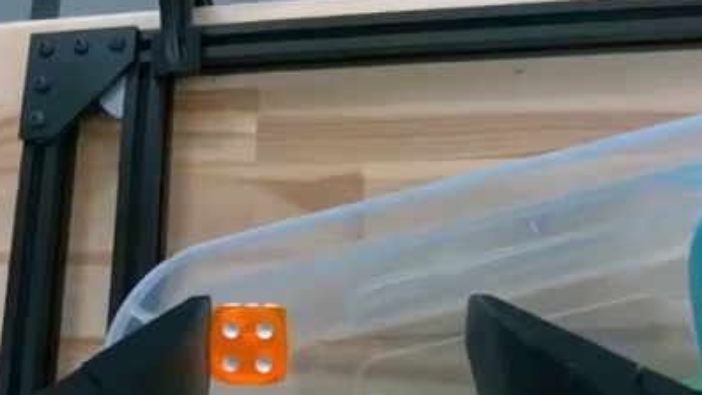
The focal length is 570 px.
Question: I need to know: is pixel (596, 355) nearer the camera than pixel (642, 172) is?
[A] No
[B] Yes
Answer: [B] Yes

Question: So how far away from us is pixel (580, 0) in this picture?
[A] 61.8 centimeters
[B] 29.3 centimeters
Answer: [B] 29.3 centimeters

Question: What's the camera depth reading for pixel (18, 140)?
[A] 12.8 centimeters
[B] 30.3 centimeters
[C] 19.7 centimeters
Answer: [B] 30.3 centimeters

